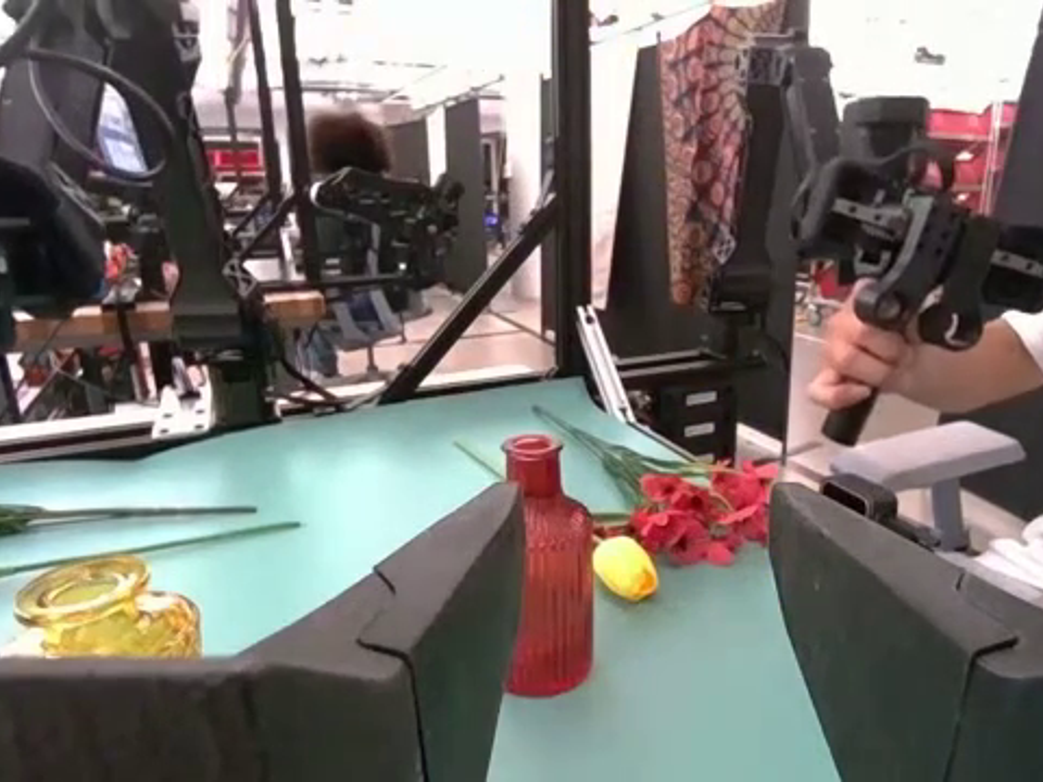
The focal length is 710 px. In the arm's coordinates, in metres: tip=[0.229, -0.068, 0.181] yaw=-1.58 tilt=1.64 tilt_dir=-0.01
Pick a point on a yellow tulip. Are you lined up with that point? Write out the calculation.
Yellow tulip: pixel (622, 565)
Where the gripper would land if lowered straight down: below the image
Gap right in the image ≈ 0.004 m
Gap up in the image ≈ 0.289 m
Image right, in the arm's axes = (cos(yaw), sin(yaw)) = (cos(-1.58), sin(-1.58)) = (-0.009, -1.000)
Image up, in the arm's axes = (-sin(yaw), cos(yaw)) = (1.000, -0.009)
Move = gap right × image right + gap up × image up = 0.004 × (-0.009, -1.000) + 0.289 × (1.000, -0.009) = (0.289, -0.007) m
New position = tip + move = (0.229, -0.068) + (0.289, -0.007) = (0.518, -0.075) m
Length of the move = √(0.289² + (-0.007)²) = 0.289 m
Lined up (within 0.02 m)? 0.289 ≥ 0.02, so no
